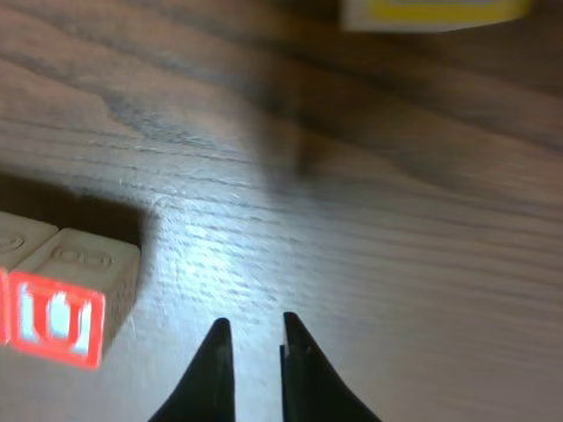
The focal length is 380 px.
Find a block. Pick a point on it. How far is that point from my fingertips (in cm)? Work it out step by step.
Where the fingertips would meet: pixel (245, 348), depth ≈ 9.5 cm
Block: pixel (74, 281), depth ≈ 11.2 cm
Forward = object depth − fingertip depth = 11.2 − 9.5 = 1.7 cm
Right of the fingertips ≈ -5.1 cm
Down from the fingertips ≈ -1.3 cm
Straight-line distance = √(forward² + right² + down²) = √(1.7² + (-5.1)² + (-1.3)²) = 5.5 cm
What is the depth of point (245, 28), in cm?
10.7
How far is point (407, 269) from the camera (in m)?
0.131
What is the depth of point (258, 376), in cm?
15.5
